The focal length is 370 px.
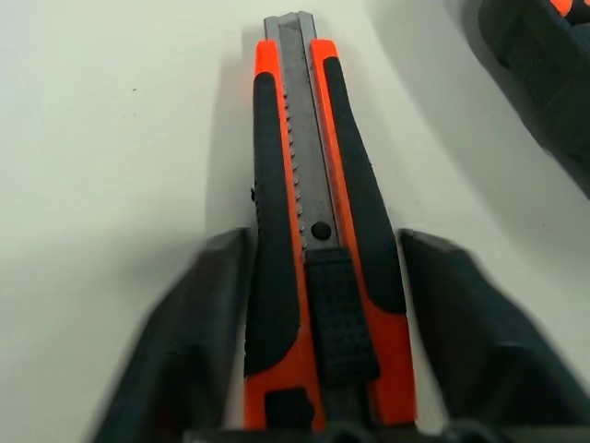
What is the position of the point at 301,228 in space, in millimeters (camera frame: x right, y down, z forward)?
(2, 1, 96)

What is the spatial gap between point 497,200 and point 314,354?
0.073m

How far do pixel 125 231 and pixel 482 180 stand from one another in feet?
0.351

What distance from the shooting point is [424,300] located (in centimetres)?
8.6

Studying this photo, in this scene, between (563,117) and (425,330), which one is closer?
(425,330)

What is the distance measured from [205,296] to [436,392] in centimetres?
6.3

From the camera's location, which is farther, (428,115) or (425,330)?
(428,115)

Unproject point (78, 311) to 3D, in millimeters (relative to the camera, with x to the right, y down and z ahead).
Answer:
(-55, 23, 92)

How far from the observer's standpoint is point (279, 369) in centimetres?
7.5

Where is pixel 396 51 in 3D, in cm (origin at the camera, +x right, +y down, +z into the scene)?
(3.8, -6.3, 13.1)

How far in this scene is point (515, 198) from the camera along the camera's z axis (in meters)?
0.108

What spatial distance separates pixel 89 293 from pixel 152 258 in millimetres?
18

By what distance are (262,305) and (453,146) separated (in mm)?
80

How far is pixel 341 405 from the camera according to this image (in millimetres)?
73

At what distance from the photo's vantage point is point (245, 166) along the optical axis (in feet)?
0.366

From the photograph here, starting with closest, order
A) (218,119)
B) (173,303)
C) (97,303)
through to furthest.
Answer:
(173,303)
(97,303)
(218,119)

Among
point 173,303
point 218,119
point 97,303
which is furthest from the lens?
point 218,119

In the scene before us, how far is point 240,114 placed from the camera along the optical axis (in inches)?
4.68

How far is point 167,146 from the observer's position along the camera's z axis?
113 mm

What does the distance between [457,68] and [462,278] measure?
3.53 inches

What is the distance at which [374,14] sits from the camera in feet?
0.456

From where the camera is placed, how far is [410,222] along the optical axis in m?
0.106
